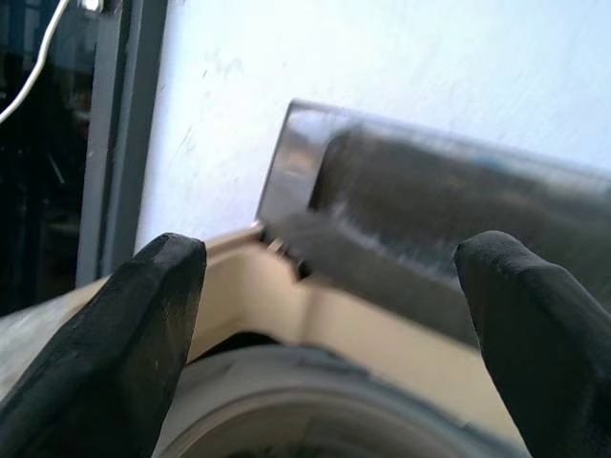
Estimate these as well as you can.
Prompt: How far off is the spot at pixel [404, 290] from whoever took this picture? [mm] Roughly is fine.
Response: 350 millimeters

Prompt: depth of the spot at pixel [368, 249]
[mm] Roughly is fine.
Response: 367 millimeters

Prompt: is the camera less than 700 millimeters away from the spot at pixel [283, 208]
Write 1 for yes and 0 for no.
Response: 1

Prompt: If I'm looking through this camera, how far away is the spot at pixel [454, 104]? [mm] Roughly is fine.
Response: 490 millimeters

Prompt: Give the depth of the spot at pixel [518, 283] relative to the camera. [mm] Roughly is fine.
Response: 73 millimeters

